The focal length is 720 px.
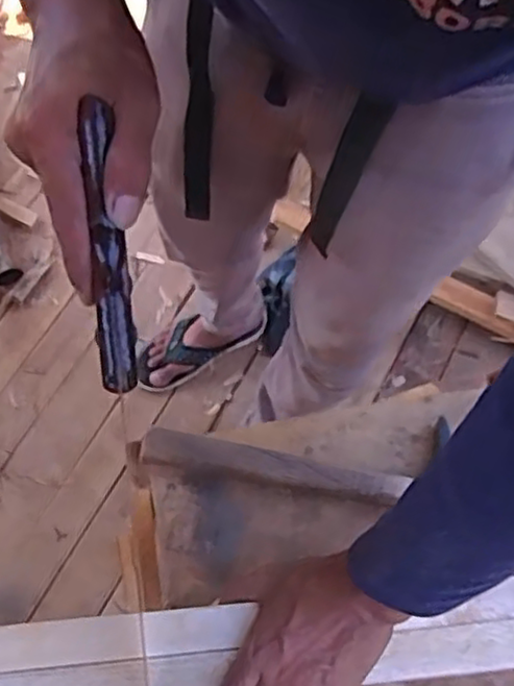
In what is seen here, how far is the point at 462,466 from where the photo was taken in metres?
0.35

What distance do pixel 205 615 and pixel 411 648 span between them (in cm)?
14.0

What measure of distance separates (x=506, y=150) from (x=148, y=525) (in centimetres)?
39.8

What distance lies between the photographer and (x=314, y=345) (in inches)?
31.89

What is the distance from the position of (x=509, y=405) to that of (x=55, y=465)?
1.01 meters

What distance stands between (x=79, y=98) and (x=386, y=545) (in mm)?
277

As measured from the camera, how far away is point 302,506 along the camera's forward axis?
0.57m

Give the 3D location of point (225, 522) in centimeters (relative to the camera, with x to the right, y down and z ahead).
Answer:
(-2.6, 14.6, 55.3)

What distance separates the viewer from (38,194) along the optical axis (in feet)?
4.80

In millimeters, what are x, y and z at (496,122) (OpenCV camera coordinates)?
(159, -141, 528)

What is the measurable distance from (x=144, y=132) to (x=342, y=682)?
340mm

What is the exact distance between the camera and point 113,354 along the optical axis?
1.223 feet

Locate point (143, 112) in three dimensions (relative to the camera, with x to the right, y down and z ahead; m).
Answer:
(-0.055, -0.104, 0.356)

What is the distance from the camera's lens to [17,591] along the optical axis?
1070 millimetres

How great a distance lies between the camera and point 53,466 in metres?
1.20

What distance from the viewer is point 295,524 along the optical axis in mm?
559

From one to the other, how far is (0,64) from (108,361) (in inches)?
58.46

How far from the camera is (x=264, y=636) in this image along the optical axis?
0.44 m
